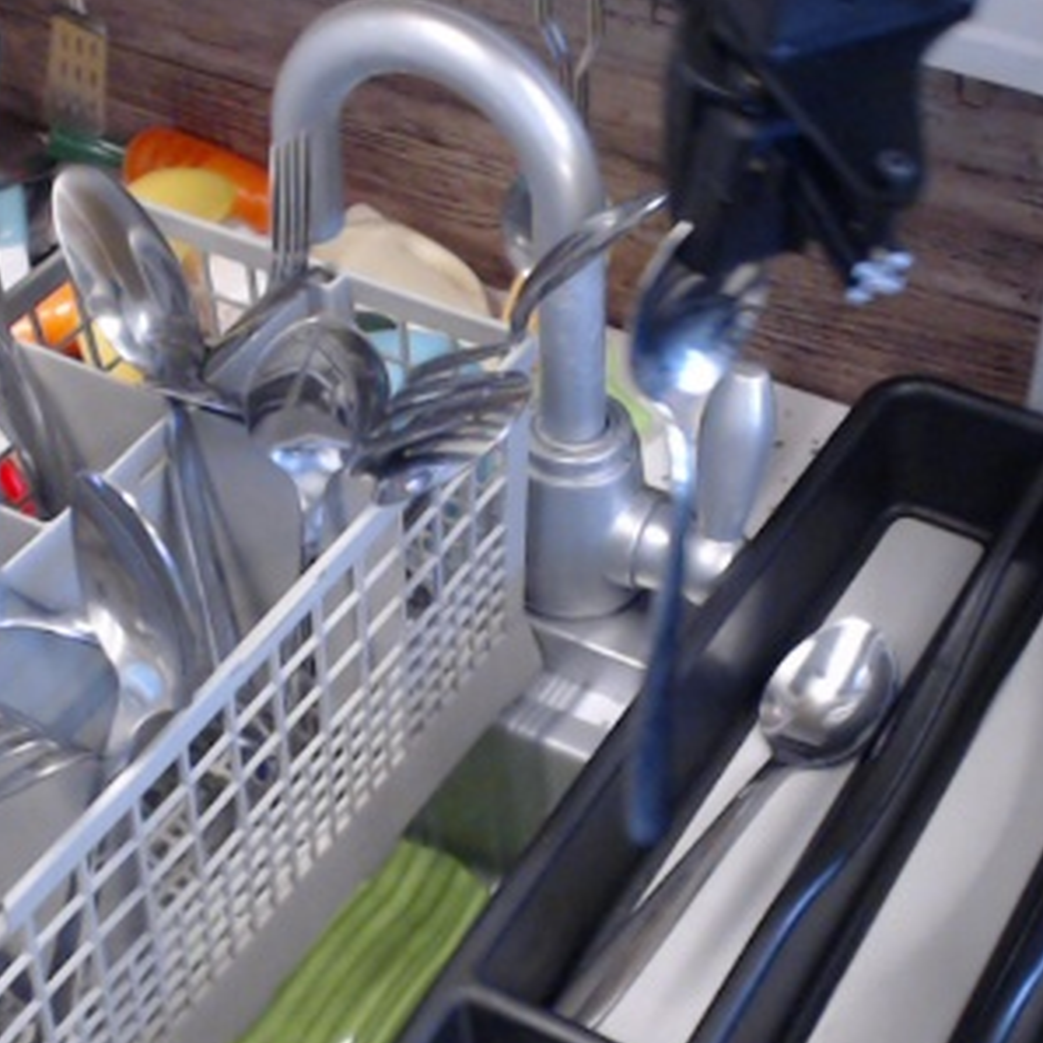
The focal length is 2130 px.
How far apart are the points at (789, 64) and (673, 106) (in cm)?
4.3
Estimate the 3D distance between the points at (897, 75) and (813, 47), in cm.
1.6
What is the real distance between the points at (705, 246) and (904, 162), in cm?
6.7
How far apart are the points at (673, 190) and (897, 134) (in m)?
0.074
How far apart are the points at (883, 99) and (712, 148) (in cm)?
4.1
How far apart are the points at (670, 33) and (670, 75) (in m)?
0.009
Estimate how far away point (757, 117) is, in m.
0.402
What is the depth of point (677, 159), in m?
0.437
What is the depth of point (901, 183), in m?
0.377
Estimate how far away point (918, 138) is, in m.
0.383
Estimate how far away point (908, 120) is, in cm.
38.5
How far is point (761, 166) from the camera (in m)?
0.405
